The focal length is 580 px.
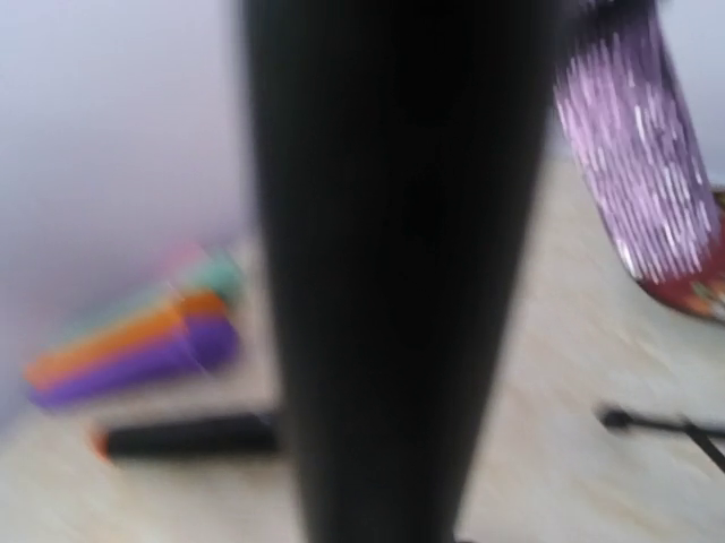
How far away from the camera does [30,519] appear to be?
0.438 metres

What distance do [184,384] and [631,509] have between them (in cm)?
38.5

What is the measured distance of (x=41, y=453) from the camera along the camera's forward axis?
0.503 m

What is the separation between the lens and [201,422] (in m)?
0.414

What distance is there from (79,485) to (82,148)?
1.115 ft

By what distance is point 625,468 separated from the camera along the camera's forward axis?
311 millimetres

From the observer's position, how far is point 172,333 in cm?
50.7

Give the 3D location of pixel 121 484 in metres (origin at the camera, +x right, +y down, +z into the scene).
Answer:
(-0.193, 0.175, 0.439)

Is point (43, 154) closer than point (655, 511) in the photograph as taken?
No

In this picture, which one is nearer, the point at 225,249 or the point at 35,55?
the point at 35,55

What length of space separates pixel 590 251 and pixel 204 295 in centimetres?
35.1

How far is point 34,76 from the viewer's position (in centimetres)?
51.7

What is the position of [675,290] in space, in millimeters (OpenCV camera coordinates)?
(232, 13, 389)

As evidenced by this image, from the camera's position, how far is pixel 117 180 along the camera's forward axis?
603 mm

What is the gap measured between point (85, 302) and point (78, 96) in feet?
0.741

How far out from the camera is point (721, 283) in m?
0.381

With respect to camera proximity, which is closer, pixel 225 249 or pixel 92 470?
pixel 92 470
